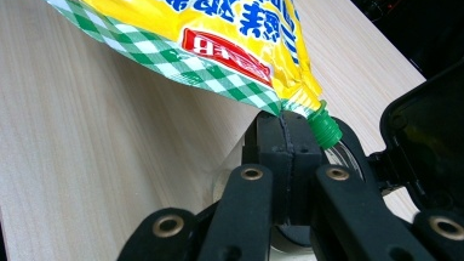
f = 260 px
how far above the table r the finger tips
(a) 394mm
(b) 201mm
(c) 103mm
c
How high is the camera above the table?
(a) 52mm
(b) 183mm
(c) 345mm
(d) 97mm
b
